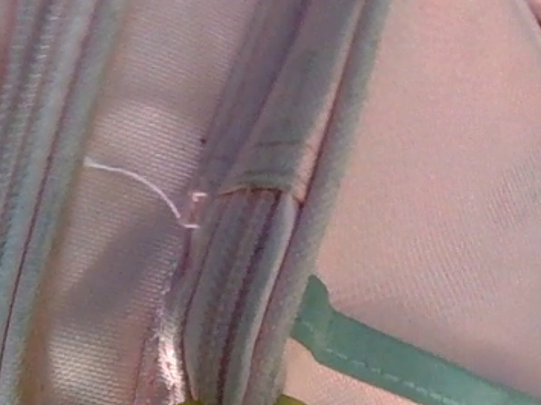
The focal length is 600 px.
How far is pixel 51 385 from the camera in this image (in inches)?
4.28

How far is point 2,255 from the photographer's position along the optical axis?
107 mm

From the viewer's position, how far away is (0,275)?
10.7 centimetres

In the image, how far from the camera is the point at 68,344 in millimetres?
111

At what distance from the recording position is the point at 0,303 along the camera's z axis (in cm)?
10.6

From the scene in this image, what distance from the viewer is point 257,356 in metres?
0.090

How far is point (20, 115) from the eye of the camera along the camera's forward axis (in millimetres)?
112

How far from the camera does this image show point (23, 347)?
10.6 cm
